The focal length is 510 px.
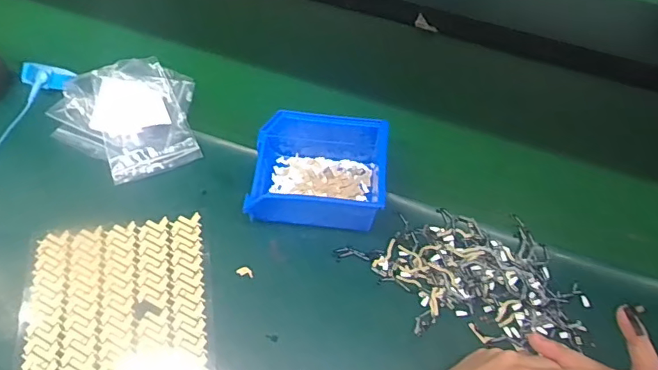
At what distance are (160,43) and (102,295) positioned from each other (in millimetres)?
352

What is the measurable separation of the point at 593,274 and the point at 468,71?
36.2 centimetres

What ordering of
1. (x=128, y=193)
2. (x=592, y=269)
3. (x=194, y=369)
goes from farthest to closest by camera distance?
(x=128, y=193) > (x=592, y=269) > (x=194, y=369)

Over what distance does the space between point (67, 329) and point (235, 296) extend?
0.519 feet

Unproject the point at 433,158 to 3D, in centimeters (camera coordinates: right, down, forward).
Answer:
(12.4, -3.2, 61.0)

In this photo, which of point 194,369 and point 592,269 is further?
point 592,269

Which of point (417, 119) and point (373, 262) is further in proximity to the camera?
point (417, 119)

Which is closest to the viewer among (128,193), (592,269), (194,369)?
(194,369)

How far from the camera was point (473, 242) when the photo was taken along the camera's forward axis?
0.54 m

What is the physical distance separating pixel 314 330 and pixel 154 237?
19.3 centimetres

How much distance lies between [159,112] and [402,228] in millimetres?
312

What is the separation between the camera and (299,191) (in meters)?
0.56

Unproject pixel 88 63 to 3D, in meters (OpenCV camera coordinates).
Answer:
(-0.312, -0.159, 0.666)

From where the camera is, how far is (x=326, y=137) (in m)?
0.57

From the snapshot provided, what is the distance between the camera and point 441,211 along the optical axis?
21.97 inches

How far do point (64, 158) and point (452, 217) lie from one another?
17.40 inches

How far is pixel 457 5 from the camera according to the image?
851mm

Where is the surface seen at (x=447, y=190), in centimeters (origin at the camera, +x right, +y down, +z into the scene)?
(13.7, 0.6, 59.0)

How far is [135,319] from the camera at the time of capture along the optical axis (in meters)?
0.49

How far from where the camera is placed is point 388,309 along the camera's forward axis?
510mm

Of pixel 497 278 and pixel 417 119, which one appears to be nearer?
pixel 497 278

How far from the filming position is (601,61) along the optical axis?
717 millimetres

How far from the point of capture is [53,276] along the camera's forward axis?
508mm
